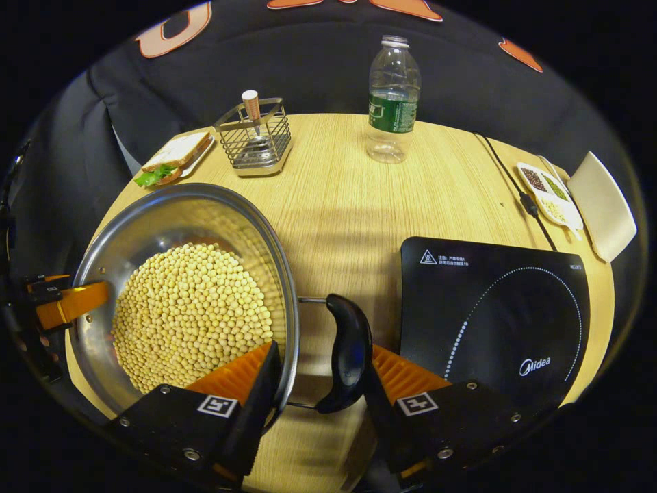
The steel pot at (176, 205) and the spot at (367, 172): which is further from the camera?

spot at (367, 172)

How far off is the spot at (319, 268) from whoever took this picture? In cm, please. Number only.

20.8

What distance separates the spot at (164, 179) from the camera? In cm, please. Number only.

28.3

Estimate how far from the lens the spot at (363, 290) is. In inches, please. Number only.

7.6

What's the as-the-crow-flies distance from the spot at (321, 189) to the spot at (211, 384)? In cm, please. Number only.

25.4

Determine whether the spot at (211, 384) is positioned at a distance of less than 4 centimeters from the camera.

no

